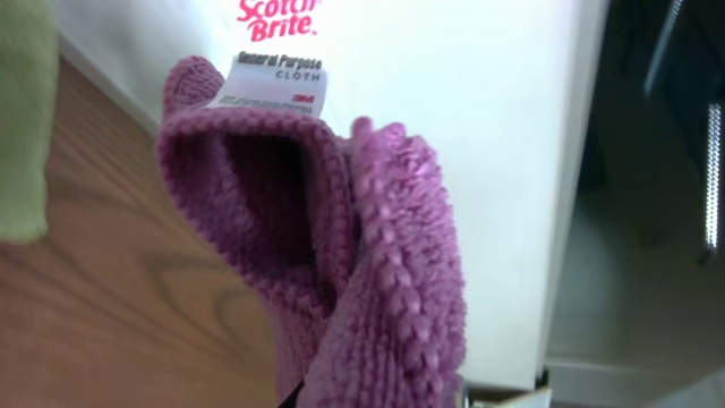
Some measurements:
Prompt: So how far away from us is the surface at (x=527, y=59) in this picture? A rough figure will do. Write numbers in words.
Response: Twenty-eight centimetres

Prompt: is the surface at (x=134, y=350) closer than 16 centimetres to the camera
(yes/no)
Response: No

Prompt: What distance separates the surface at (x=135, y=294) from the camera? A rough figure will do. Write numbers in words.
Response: Thirty-one centimetres

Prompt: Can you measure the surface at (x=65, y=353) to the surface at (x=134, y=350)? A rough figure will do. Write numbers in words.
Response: Five centimetres

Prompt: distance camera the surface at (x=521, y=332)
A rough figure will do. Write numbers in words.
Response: Eighty-five centimetres

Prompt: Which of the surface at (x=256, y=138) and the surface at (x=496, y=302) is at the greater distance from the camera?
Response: The surface at (x=496, y=302)

